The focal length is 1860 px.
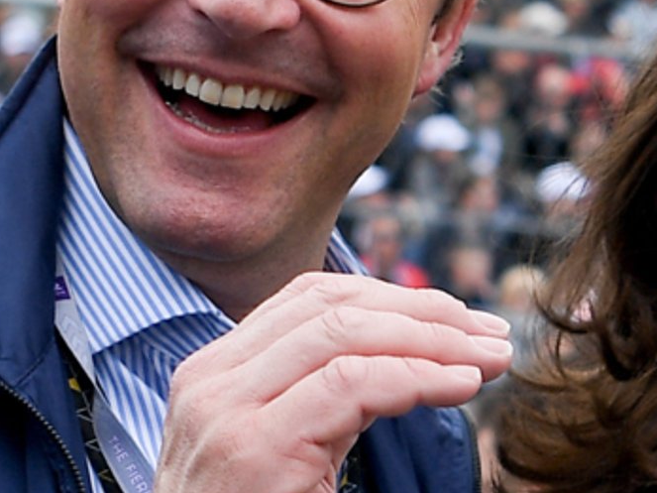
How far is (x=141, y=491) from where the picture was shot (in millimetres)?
1861

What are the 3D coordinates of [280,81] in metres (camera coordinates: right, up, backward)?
(-0.05, 0.17, -1.96)

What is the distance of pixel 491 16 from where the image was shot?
466 inches

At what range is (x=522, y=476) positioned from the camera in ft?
8.28

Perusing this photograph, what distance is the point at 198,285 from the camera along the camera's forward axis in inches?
82.1

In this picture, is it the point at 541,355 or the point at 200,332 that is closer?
the point at 200,332

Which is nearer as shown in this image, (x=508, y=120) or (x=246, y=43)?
(x=246, y=43)

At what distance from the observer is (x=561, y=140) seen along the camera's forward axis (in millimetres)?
7681

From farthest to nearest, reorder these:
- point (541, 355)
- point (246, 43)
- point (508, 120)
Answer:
point (508, 120), point (541, 355), point (246, 43)

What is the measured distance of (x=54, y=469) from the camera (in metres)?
1.79

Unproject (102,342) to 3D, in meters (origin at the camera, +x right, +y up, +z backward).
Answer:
(-0.23, -0.10, -1.93)

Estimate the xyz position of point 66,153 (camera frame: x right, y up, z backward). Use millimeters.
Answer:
(-289, 104, -2080)

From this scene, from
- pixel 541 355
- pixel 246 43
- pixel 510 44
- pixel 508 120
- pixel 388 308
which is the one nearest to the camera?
pixel 388 308

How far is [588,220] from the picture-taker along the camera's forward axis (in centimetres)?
248

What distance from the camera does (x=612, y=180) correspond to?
2.40 metres

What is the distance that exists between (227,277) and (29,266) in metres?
0.28

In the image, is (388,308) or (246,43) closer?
(388,308)

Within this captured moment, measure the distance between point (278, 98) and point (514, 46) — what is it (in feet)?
14.9

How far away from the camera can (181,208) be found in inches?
78.0

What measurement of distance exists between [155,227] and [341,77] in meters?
0.25

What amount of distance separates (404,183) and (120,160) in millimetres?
5742

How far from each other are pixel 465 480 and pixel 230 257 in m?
0.54

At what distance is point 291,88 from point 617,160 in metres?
0.58
